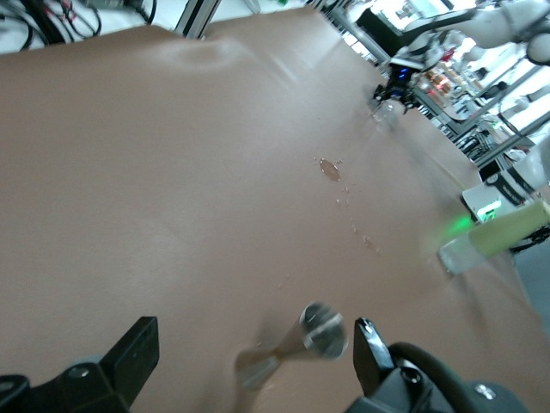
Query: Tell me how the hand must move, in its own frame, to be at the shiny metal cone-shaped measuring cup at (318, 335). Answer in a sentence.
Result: The gripper should go 46 mm right, 61 mm down and 127 mm forward.
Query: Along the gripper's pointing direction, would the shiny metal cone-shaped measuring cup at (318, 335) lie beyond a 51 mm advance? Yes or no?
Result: yes
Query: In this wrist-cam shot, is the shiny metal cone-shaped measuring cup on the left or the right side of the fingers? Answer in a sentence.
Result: I'm going with right.
